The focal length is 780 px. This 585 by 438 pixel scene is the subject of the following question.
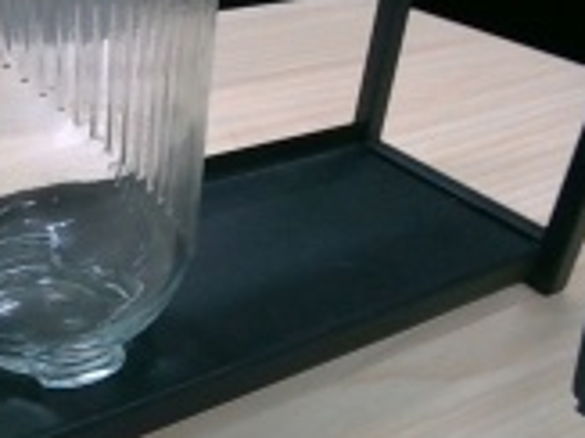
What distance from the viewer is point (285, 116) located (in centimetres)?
42.1

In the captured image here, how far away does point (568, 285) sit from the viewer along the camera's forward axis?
0.315 meters

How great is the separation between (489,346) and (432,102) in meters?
0.218

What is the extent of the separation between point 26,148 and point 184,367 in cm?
8.9

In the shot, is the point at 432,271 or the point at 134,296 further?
the point at 432,271

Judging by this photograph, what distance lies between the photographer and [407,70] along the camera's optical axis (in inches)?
19.94

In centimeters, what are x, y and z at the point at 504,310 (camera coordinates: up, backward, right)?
(-3.2, -29.4, 7.2)

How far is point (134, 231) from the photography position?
17.4cm

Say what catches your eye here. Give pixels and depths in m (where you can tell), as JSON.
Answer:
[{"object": "ribbed clear glass jar", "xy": [41, 98]}, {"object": "black metal rack", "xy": [310, 245], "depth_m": 0.284}]

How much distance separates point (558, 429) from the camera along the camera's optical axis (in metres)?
0.246

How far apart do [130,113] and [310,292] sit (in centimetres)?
11.8

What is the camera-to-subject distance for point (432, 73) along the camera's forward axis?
507 mm

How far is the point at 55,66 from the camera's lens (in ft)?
0.478

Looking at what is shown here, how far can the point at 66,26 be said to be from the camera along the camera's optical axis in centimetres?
14.2

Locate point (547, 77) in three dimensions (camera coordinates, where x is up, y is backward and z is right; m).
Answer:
(0.089, -0.520, 0.154)

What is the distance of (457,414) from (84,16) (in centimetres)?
16.3

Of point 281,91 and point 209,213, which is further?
point 281,91

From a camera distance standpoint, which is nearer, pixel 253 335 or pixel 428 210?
pixel 253 335
